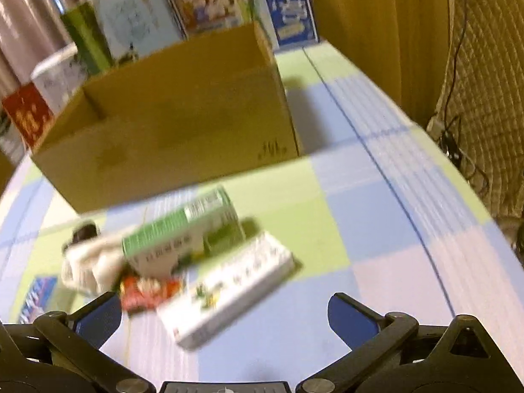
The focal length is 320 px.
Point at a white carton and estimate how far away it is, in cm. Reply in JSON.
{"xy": [194, 317], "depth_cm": 26.1}
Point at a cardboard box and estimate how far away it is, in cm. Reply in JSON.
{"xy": [200, 110], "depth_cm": 32.6}
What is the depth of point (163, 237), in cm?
29.5
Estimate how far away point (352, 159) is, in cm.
35.8
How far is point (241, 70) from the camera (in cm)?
49.3
